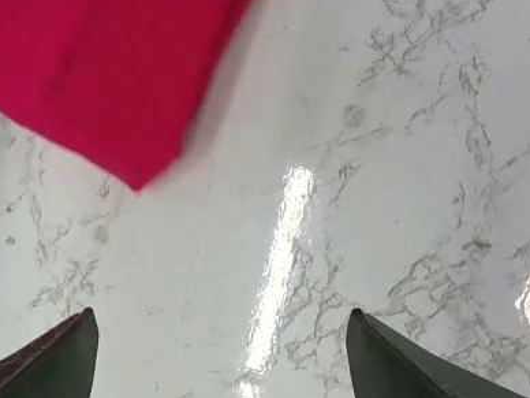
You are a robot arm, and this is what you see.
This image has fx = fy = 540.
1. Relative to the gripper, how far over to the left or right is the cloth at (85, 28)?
8.9 centimeters to the left
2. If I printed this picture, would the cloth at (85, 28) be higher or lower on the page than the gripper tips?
higher
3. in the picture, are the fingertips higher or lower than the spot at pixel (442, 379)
higher
